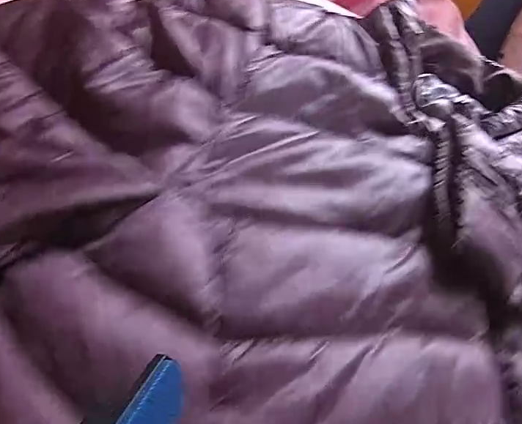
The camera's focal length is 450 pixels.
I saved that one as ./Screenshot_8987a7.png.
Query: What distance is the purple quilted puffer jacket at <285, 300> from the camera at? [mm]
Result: About 183 mm.
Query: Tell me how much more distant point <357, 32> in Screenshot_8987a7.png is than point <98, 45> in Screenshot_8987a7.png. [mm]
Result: About 97 mm.
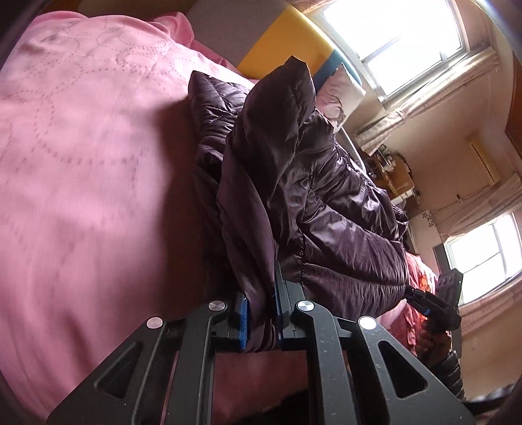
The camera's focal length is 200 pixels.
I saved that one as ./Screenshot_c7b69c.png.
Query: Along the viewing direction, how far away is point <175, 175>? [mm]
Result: About 159 mm.
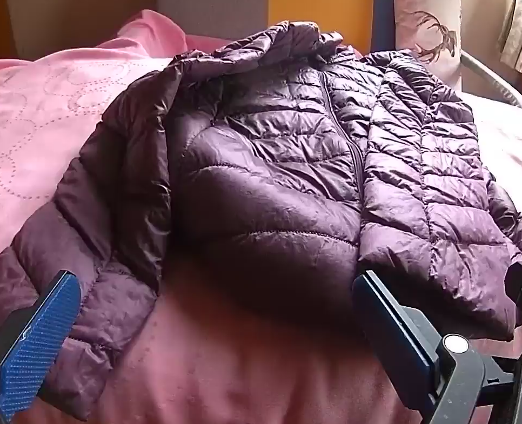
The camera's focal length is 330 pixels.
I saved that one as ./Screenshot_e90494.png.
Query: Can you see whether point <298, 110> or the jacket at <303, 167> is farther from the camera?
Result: Point <298, 110>.
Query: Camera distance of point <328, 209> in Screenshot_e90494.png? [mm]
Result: About 233 mm.
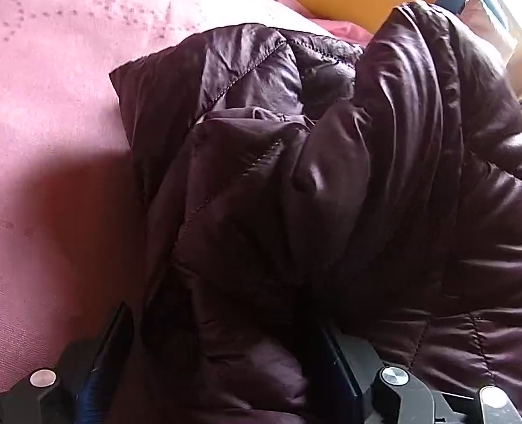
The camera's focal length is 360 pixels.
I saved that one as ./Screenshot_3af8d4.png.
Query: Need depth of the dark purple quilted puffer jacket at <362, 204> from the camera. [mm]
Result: About 94 mm.
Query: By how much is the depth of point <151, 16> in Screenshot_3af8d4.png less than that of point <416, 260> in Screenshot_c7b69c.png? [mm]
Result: 941 mm.
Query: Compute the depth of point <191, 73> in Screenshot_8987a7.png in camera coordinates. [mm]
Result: About 223 mm.
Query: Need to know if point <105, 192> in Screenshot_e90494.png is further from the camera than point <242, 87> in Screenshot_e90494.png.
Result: Nope.
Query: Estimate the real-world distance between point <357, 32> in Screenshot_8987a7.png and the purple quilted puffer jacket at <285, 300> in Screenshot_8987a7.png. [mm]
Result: About 206 mm.
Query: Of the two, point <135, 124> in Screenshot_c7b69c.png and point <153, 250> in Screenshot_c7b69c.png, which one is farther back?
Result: Point <135, 124> in Screenshot_c7b69c.png.
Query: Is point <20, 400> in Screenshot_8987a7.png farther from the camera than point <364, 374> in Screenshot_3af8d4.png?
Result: Yep.
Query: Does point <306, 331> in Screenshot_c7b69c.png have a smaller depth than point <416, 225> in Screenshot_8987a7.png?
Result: Yep.
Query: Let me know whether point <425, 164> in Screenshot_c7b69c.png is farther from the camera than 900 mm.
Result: Yep.
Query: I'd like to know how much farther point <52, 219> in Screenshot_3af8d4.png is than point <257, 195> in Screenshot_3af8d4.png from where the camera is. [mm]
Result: About 35 mm.
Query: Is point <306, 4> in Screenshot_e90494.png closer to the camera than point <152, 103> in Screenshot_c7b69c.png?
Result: Nope.
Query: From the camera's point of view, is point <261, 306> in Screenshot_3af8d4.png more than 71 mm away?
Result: Yep.
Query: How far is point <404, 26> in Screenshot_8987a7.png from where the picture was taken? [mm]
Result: About 308 mm.
